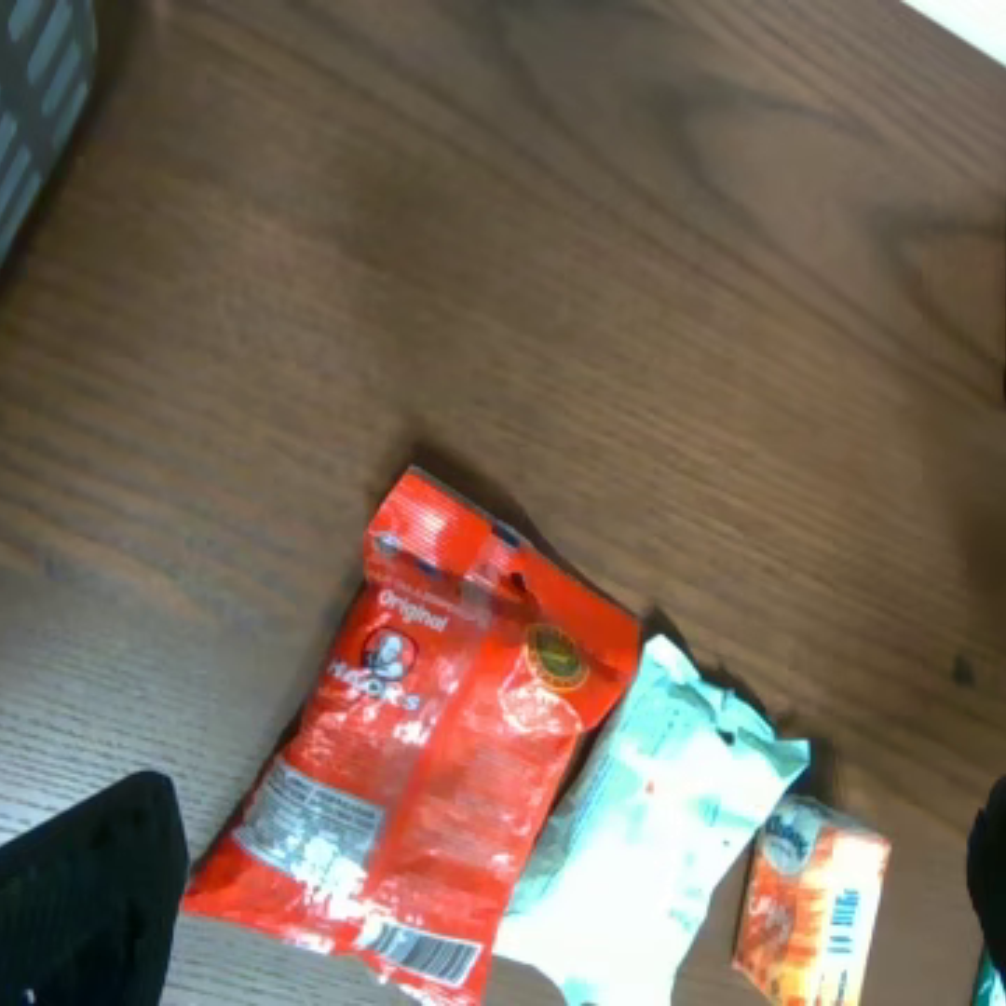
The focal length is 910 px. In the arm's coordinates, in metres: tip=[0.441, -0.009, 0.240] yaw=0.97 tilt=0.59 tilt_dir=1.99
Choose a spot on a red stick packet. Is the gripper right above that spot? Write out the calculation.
Red stick packet: pixel (370, 862)
Where the gripper would land: (348, 628)
Error right in the picture: about 0.007 m
Error up in the picture: about -0.076 m
Picture right, in the arm's axes = (cos(yaw), sin(yaw)) = (cos(0.97), sin(0.97)) = (0.565, 0.825)
Picture up, in the arm's axes = (-sin(yaw), cos(yaw)) = (-0.825, 0.565)
Move = error right * picture right + error up * picture up = 0.007 * (0.565, 0.825) + (-0.076) * (-0.825, 0.565) = (0.067, -0.037) m
New position = tip + move = (0.441, -0.009) + (0.067, -0.037) = (0.508, -0.046) m
Distance to move = sqrt(0.067^2 + (-0.037)^2) = 0.077 m
Lined up (within 0.02 m)? 0.077 >= 0.02, so no
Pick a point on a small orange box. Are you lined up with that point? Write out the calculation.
Small orange box: pixel (822, 853)
Where the gripper would land: (348, 628)
Error right in the picture: about 0.170 m
Error up in the picture: about -0.085 m
Picture right, in the arm's axes = (cos(yaw), sin(yaw)) = (cos(0.97), sin(0.97)) = (0.565, 0.825)
Picture up, in the arm's axes = (-sin(yaw), cos(yaw)) = (-0.825, 0.565)
Move = error right * picture right + error up * picture up = 0.170 * (0.565, 0.825) + (-0.085) * (-0.825, 0.565) = (0.166, 0.092) m
New position = tip + move = (0.441, -0.009) + (0.166, 0.092) = (0.607, 0.083) m
Distance to move = sqrt(0.166^2 + 0.092^2) = 0.190 m
Lined up (within 0.02 m)? 0.190 >= 0.02, so no
